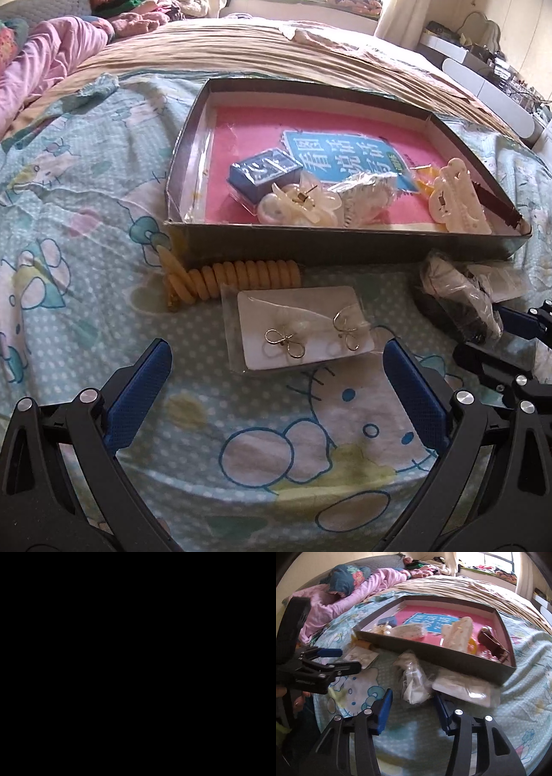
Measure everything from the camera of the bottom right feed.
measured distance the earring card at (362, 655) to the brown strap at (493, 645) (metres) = 0.204
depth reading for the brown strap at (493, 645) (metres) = 0.104
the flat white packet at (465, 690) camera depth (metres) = 0.102
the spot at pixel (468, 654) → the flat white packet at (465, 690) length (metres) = 0.039
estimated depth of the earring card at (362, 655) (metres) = 0.172
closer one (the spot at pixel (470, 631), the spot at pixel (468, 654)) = spot at pixel (468, 654)
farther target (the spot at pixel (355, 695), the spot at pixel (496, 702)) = spot at pixel (355, 695)
